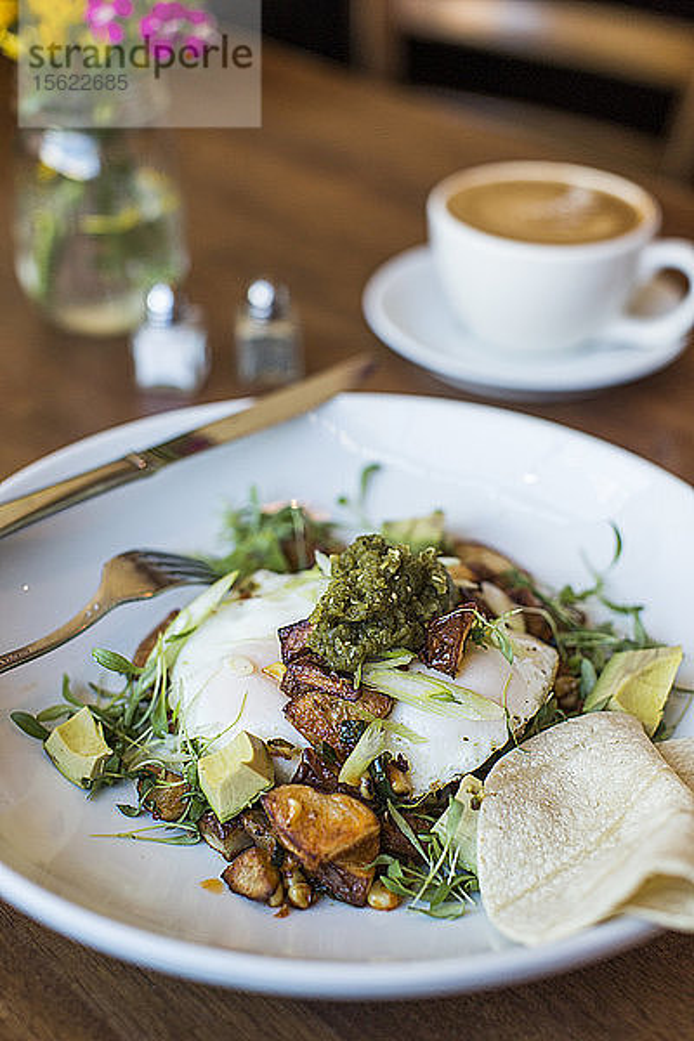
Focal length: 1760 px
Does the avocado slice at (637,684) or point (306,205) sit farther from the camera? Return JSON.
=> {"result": "point (306,205)"}
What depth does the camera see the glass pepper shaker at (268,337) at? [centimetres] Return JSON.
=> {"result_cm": 82.1}
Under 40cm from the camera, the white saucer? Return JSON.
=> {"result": false}
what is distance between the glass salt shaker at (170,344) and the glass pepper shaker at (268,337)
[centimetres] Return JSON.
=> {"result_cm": 4.5}
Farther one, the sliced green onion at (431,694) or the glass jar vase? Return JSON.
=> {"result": "glass jar vase"}
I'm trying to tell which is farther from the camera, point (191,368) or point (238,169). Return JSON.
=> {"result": "point (238,169)"}
